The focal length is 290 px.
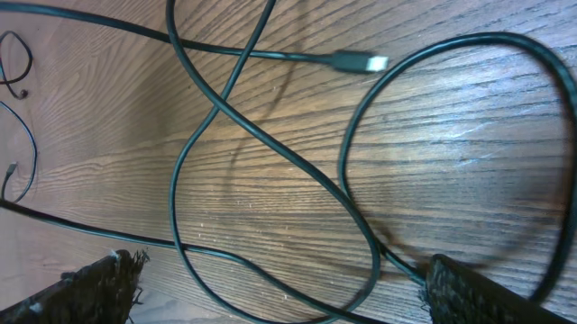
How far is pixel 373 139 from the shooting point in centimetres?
16.2

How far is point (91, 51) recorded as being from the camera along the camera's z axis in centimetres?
36.9

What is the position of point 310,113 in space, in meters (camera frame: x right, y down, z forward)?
(0.016, -0.030, 0.185)

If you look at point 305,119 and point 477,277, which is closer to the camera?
point 477,277

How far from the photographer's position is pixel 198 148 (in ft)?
0.832

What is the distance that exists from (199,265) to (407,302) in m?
0.181

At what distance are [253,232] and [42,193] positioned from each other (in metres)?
0.533

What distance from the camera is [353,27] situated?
164 mm

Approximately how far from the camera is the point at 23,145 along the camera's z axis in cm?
59.1

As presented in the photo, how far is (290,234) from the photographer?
0.201m

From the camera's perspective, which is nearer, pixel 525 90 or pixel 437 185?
pixel 525 90

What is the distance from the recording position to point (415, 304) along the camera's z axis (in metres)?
0.155

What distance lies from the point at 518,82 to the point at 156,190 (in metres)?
0.299

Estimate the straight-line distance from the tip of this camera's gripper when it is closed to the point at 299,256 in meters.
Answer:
0.108

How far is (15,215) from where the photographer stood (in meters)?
0.676

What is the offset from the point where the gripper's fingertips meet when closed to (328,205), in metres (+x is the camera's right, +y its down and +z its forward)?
(0.027, -0.007, 0.087)

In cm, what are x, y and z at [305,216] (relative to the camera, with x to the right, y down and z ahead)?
(1.3, 3.7, 19.3)

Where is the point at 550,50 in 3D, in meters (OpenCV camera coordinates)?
(0.106, -0.044, 0.116)

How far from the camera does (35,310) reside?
0.058 m

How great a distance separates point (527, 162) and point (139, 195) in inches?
13.11

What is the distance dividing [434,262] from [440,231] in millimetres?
60

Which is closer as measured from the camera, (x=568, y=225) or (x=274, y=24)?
(x=568, y=225)

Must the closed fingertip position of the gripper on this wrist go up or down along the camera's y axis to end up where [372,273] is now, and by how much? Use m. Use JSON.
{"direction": "down", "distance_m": 0.030}

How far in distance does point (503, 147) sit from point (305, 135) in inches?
4.08

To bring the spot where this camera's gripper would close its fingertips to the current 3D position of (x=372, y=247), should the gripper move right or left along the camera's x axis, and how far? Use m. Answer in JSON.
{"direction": "right", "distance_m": 0.049}

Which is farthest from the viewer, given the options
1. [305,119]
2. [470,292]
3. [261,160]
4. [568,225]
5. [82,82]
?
[82,82]

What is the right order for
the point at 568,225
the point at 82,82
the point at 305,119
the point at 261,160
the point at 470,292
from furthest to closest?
1. the point at 82,82
2. the point at 261,160
3. the point at 305,119
4. the point at 568,225
5. the point at 470,292
